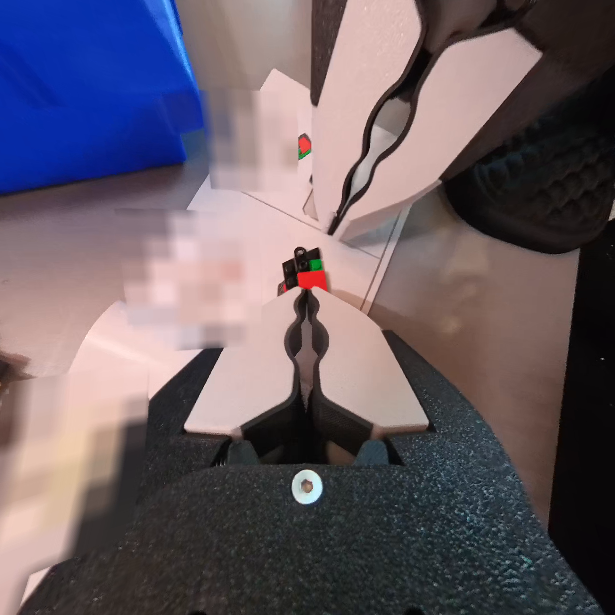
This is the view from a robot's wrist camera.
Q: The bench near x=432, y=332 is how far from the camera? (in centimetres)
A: 16.7
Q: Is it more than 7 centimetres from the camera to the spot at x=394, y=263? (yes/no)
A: yes
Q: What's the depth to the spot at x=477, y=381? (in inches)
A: 6.5
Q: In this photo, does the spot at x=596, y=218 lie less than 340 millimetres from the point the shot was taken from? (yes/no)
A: yes
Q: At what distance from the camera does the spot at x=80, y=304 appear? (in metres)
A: 0.139
